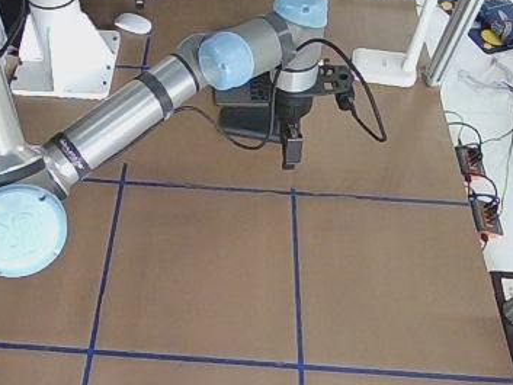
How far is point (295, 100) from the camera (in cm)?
86.7
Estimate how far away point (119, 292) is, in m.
1.092
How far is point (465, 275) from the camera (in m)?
1.116
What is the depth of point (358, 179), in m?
1.262
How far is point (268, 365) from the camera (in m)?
1.007
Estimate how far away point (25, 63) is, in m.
1.473
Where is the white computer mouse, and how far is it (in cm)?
(132, 22), 156.5 cm
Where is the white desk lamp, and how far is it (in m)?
(369, 66), 1.453 m
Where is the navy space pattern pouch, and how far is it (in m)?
(497, 23), 1.726 m
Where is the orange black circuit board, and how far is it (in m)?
(470, 157), 1.384 m
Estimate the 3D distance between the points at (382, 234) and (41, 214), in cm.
81.4
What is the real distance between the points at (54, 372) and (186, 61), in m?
0.615
